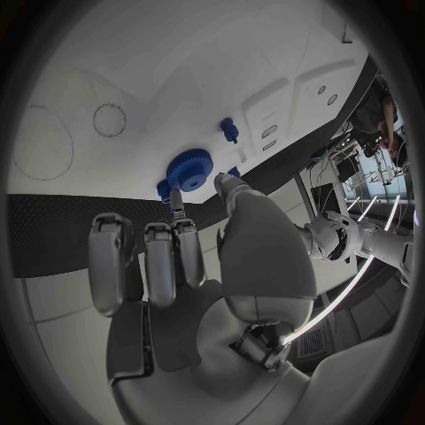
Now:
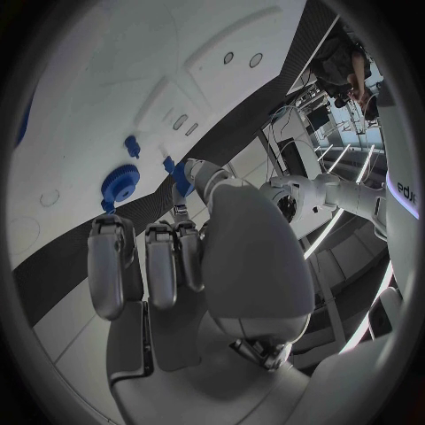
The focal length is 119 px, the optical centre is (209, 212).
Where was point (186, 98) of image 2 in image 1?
[285, 110]
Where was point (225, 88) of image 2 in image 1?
[307, 116]
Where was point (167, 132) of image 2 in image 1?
[257, 136]
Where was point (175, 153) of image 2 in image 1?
[244, 166]
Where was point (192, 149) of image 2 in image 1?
[252, 170]
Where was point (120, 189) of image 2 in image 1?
[191, 175]
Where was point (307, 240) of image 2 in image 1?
[327, 297]
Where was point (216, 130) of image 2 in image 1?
[276, 158]
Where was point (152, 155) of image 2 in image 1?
[229, 156]
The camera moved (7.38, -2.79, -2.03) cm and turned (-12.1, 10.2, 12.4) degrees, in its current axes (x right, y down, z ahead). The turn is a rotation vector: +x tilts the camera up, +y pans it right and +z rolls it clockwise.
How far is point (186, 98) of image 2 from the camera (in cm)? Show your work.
In image 1: (285, 110)
Lens distortion: too large to triangulate
Depth ≈ 11.3 cm
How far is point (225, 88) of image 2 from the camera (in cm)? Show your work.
In image 1: (307, 116)
Lens distortion: too large to triangulate
Depth ≈ 13.4 cm
